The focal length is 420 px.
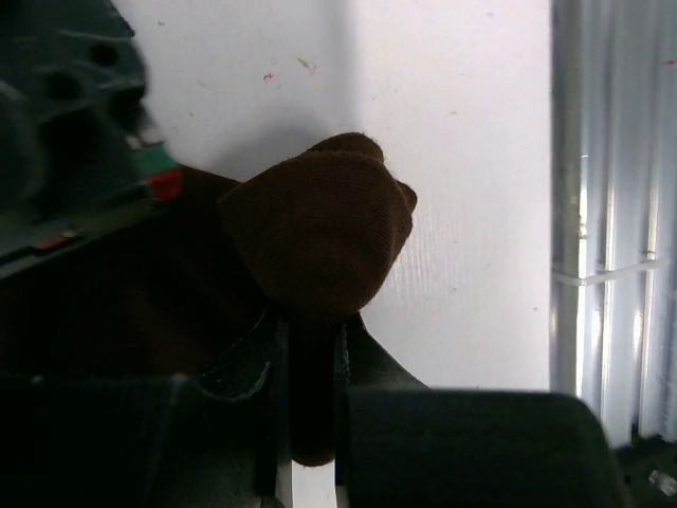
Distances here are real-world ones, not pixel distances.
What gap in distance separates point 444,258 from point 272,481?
0.130 metres

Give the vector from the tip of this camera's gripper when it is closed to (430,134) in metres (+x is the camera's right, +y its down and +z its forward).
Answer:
(0.043, -0.066, 0.015)

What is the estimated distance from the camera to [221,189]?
5.39 inches

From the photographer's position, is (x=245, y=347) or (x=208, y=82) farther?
(x=208, y=82)

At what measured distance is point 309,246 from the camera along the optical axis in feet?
0.349

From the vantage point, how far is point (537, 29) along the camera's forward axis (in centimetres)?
17.1

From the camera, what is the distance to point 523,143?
179 millimetres

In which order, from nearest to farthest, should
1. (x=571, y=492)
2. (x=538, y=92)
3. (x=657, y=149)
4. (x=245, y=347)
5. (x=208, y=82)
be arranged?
(x=571, y=492) → (x=245, y=347) → (x=208, y=82) → (x=538, y=92) → (x=657, y=149)

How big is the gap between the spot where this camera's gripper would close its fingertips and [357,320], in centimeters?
3.5

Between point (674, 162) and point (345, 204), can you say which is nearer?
point (345, 204)

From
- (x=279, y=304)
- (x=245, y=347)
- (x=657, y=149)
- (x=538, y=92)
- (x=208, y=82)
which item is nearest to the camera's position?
(x=245, y=347)

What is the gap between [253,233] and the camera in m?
0.112

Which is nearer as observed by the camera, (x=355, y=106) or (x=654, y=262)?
(x=355, y=106)

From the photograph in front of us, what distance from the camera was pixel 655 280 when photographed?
0.706 ft

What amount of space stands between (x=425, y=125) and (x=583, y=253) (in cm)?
10.4

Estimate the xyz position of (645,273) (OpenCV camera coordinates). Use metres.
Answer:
(0.160, 0.009, 0.212)

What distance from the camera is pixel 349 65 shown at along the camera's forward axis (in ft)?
0.491

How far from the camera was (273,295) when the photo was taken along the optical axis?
112 mm

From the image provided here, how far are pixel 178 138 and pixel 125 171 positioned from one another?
0.098m

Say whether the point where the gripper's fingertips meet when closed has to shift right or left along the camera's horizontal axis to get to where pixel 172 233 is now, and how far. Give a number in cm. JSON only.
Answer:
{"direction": "left", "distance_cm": 4.7}

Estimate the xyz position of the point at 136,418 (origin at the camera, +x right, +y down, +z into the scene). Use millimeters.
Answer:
(-16, 13, 32)

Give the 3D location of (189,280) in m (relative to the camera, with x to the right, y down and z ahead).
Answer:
(-0.049, 0.008, 0.137)

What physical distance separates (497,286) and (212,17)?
15.5cm

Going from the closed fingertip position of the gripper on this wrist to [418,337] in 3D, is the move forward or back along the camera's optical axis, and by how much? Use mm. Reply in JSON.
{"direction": "forward", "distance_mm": 29}

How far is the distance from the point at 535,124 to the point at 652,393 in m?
0.169

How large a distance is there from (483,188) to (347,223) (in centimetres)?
9.5

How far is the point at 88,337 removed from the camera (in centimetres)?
13.0
